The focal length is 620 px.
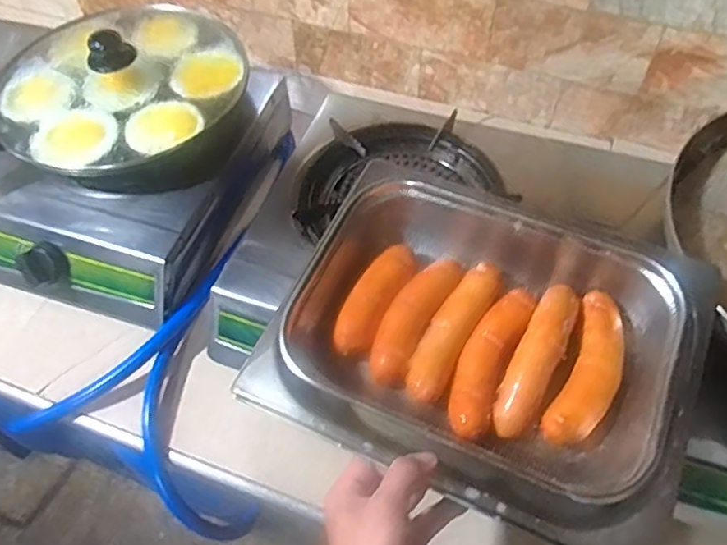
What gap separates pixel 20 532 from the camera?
1.409 meters

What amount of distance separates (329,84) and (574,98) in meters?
0.368

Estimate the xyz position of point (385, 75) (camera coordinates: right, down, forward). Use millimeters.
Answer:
(33, -292, 917)

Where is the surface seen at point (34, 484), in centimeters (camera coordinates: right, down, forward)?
(-78.7, 50.8, 147.6)

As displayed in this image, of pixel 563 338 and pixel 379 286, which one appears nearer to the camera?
pixel 563 338

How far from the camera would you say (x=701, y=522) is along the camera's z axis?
1.893 ft

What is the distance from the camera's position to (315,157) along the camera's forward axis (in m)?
0.724

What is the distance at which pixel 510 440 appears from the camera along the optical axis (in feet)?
1.605

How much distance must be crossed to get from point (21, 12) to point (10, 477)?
1059mm

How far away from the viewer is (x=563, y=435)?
47.5 centimetres

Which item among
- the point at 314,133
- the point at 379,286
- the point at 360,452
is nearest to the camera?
the point at 360,452

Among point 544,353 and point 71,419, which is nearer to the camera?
point 544,353

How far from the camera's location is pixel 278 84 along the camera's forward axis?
0.819 metres

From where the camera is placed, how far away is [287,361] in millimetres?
501

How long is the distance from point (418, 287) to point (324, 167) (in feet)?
0.790

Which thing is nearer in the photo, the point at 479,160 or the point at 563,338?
the point at 563,338

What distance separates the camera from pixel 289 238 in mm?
692

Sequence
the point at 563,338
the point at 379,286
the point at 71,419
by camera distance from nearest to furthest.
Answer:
the point at 563,338 < the point at 379,286 < the point at 71,419

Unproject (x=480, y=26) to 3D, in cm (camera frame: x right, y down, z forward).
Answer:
(15.2, -31.9, 80.2)

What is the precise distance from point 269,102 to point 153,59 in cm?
14.7

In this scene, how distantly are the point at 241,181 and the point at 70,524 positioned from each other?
3.502 ft

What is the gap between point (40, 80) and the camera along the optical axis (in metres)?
0.758

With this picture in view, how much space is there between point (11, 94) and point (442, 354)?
609mm
